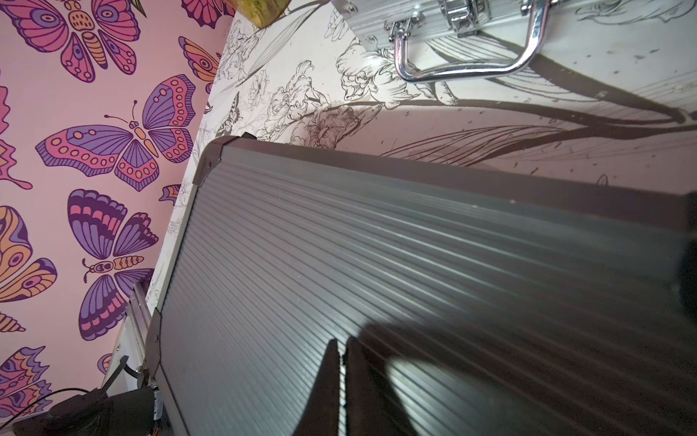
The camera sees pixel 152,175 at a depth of 55 cm.
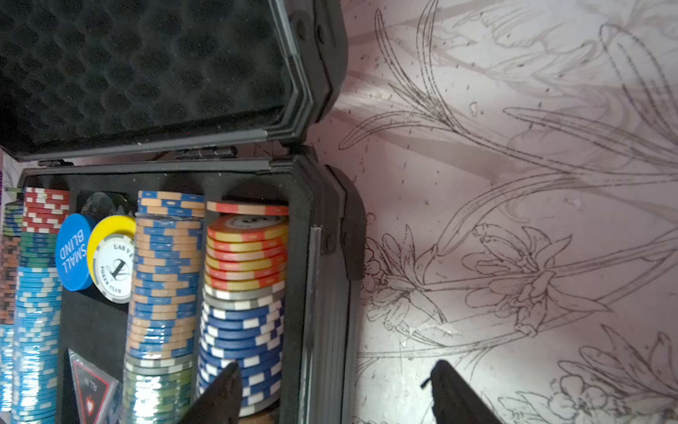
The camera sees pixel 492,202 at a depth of 13 cm.
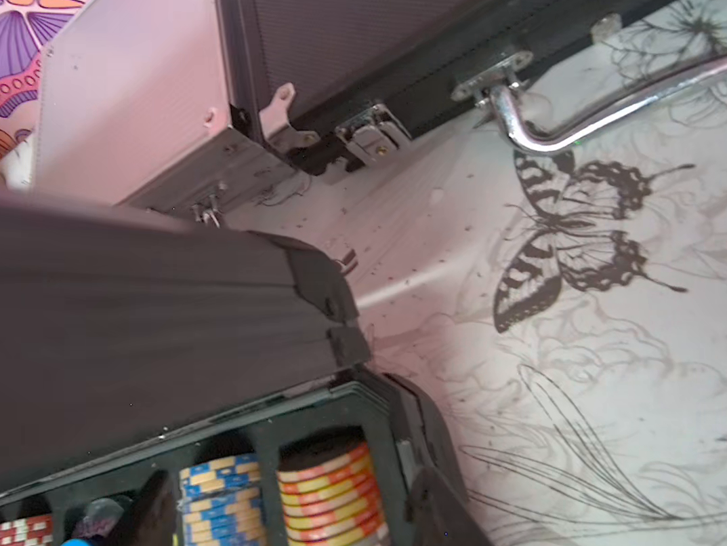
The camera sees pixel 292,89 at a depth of 21 cm.
